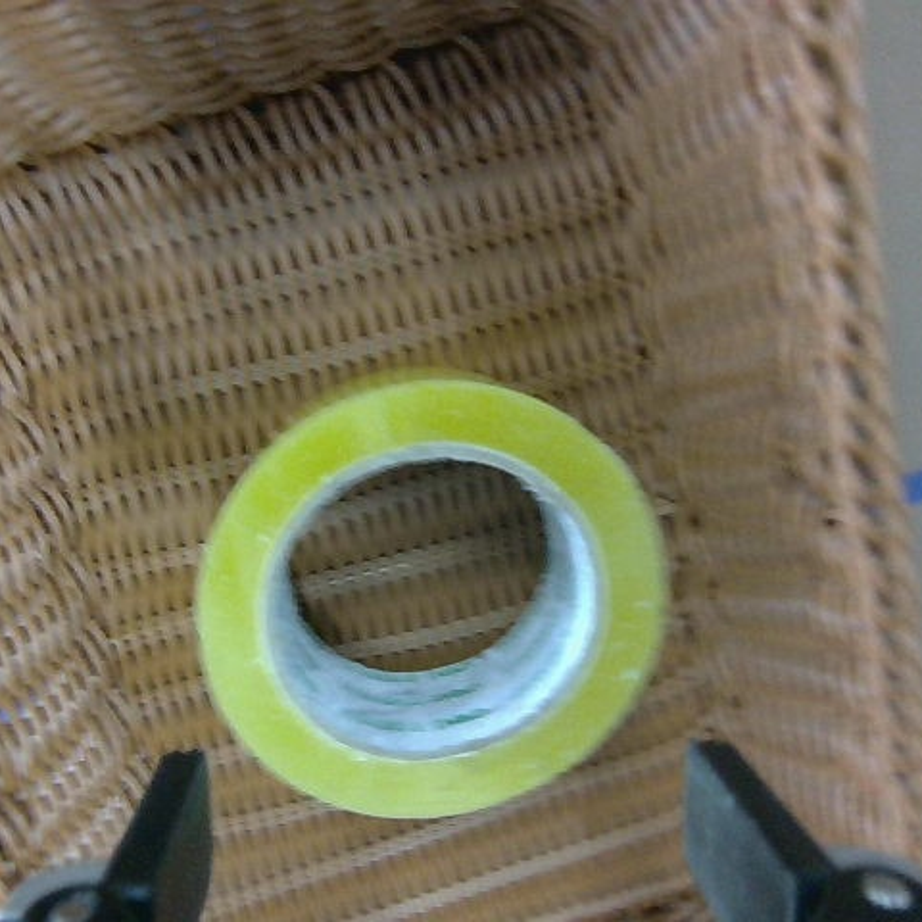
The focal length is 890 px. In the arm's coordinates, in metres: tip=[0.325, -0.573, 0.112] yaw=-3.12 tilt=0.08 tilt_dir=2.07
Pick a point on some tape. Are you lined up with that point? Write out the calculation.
Tape: at (458, 738)
Going straight down, the gripper lands at: (401, 600)
Error right in the picture: about 0.011 m
Error up in the picture: about -0.020 m
Picture right, in the arm's axes = (cos(yaw), sin(yaw)) = (cos(-3.12), sin(-3.12)) = (-1.000, -0.022)
Picture up, in the arm's axes = (-sin(yaw), cos(yaw)) = (0.022, -1.000)
Move = error right * picture right + error up * picture up = 0.011 * (-1.000, -0.022) + (-0.020) * (0.022, -1.000) = (-0.011, 0.020) m
Target = tip + move = (0.325, -0.573) + (-0.011, 0.020) = (0.314, -0.553) m
Length of the move = sqrt((-0.011)^2 + 0.020^2) = 0.023 m
Lined up (within 0.02 m)? 0.023 >= 0.02, so no
